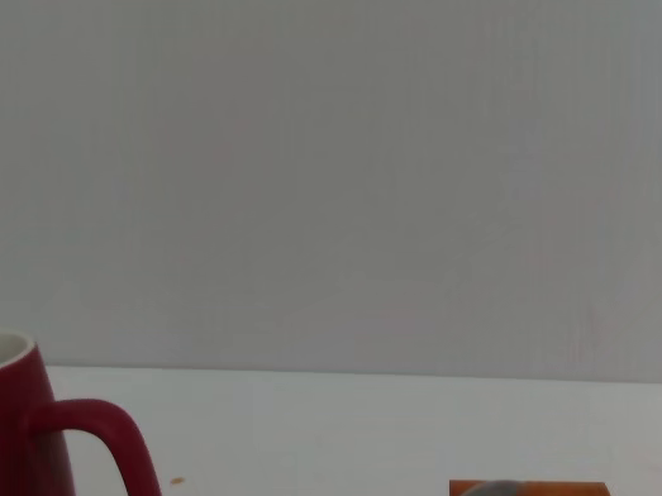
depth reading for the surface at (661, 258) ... 0.435 m.
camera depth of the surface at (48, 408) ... 0.249 m.
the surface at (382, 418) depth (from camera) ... 0.416 m.
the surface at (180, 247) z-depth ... 0.496 m.
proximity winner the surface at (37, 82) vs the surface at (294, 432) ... The surface at (294, 432).
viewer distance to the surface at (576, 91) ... 0.424 m.
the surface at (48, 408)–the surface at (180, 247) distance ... 0.252 m.
